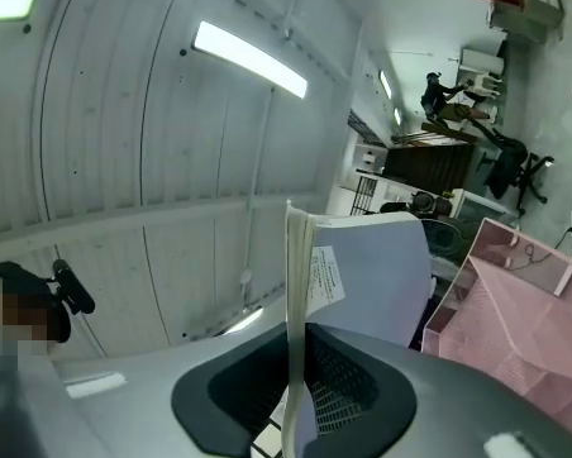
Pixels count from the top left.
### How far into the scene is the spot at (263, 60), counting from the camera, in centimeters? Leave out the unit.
123.8

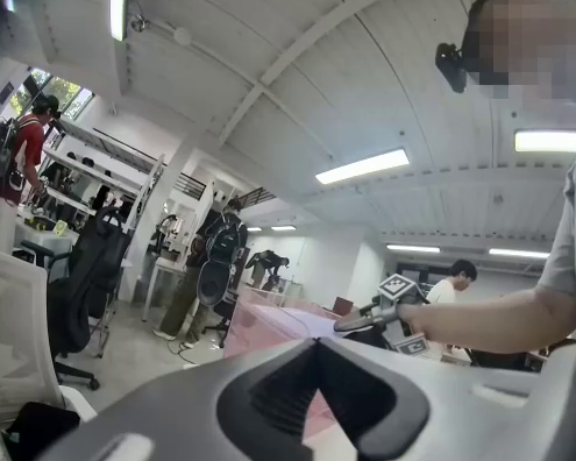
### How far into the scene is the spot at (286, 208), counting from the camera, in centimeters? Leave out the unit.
454.1

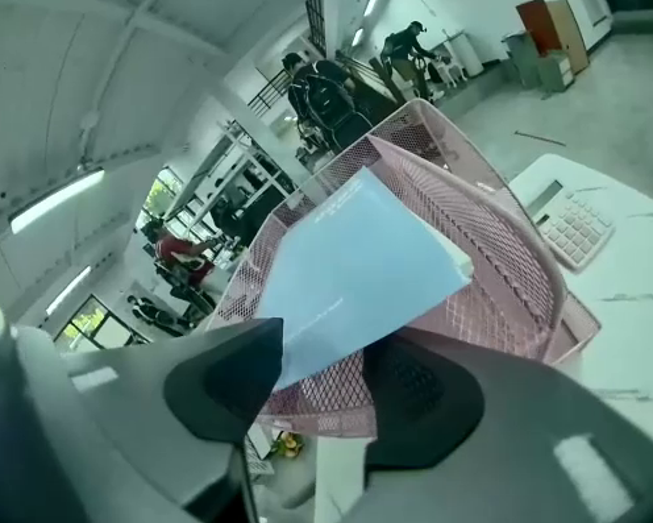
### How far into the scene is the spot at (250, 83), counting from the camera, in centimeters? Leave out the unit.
573.1

